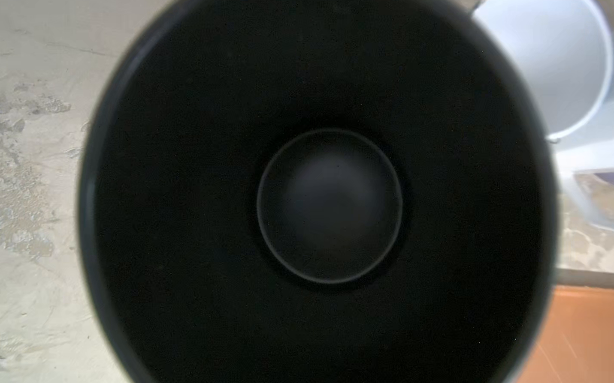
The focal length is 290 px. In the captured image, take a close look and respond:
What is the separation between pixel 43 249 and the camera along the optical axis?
23.4 cm

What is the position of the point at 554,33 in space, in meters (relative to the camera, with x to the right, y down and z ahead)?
(0.144, -0.086, 0.165)

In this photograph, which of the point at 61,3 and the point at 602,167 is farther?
the point at 61,3

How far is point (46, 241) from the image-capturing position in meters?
0.235

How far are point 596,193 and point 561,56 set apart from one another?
0.160 m

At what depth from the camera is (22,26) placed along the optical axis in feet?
0.811

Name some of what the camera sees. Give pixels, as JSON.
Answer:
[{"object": "black mug", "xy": [329, 205]}]

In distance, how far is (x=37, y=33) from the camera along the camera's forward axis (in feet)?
0.810

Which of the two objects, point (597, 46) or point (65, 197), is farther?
point (65, 197)

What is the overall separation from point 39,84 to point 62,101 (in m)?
0.022

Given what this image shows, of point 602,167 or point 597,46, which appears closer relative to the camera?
point 597,46

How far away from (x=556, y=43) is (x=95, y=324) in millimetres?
367

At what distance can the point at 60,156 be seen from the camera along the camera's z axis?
0.787 ft

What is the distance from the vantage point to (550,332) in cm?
23.5

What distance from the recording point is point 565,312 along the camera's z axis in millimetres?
237

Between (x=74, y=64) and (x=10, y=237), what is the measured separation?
137mm

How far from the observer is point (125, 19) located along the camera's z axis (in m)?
0.250

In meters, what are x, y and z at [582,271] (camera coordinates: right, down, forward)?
(0.248, 0.068, 0.244)
